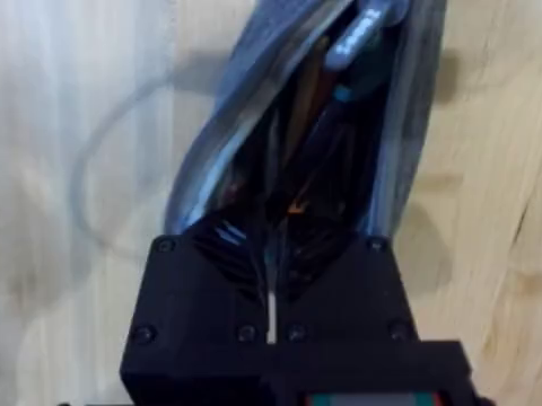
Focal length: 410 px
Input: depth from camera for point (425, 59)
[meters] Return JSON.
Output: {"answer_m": 0.178}
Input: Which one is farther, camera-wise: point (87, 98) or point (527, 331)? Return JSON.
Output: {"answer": "point (527, 331)"}
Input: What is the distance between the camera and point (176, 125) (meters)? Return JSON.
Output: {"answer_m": 0.253}
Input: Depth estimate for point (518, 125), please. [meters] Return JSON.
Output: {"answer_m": 0.249}
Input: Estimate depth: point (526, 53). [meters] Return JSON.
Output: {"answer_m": 0.237}
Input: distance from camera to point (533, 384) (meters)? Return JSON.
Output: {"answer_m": 0.303}
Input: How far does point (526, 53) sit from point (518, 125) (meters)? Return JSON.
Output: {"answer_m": 0.041}
